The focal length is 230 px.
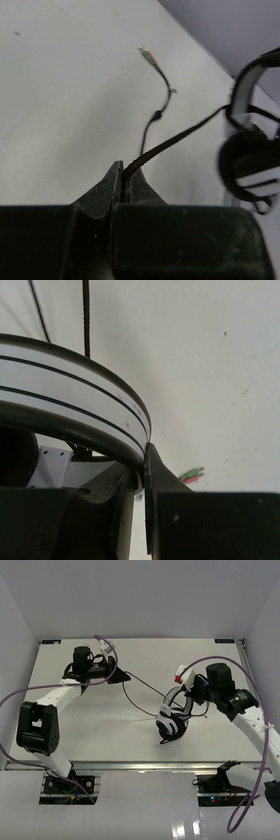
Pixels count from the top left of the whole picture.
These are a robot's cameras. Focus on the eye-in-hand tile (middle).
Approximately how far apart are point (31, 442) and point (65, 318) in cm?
21.5

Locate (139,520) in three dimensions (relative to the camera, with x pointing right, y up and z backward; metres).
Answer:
(0.000, -0.022, -0.050)

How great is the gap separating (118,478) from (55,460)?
0.404ft

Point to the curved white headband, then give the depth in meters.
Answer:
(49, 366), 0.083 meters

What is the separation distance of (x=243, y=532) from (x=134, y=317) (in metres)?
0.37

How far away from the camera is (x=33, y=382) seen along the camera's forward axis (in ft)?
0.25

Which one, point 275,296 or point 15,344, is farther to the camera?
point 275,296

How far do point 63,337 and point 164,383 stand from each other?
162 mm

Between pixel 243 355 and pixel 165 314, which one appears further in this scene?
pixel 243 355

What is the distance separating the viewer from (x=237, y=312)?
1.355 feet

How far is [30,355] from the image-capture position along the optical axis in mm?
83

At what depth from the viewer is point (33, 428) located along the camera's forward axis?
0.07 m

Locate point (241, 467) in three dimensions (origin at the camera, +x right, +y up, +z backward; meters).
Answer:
(0.190, -0.089, -0.425)

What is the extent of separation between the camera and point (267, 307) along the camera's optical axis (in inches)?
17.09

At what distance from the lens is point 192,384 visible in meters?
0.39

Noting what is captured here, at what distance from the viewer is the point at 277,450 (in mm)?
452

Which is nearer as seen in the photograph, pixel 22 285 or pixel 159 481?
pixel 159 481

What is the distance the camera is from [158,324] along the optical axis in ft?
1.21
